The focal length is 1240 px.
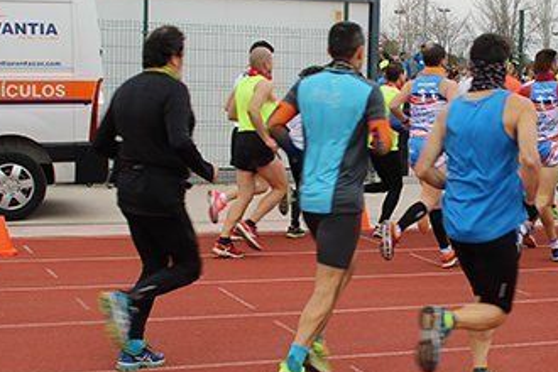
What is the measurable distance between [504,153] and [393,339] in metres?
2.44

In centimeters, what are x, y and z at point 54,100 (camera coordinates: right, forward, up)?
(-248, 1425, 95)

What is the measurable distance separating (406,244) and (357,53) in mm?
6503

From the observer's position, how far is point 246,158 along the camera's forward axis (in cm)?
1192

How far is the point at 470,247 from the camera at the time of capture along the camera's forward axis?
641 cm

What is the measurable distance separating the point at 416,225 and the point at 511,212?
828cm

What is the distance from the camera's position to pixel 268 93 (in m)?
10.8

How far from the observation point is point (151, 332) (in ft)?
28.2

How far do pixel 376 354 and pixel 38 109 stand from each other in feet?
23.9

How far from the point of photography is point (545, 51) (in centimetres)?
1156

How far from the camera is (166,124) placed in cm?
708

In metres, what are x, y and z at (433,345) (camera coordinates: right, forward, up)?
(0.78, 6.19, -0.80)

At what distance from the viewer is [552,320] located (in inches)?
358

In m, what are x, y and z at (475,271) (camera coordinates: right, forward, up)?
(1.03, 6.46, -0.45)

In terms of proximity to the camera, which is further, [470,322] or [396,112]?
[396,112]

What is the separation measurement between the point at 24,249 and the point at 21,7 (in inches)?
121

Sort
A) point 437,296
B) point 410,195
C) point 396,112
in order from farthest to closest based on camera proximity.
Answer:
1. point 410,195
2. point 396,112
3. point 437,296

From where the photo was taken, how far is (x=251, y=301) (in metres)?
9.73

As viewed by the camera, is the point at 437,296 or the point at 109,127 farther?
the point at 437,296

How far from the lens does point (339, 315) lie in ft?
30.3

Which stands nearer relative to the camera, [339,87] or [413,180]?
[339,87]

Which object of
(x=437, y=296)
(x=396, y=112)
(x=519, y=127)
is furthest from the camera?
(x=396, y=112)

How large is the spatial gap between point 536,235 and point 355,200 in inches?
309
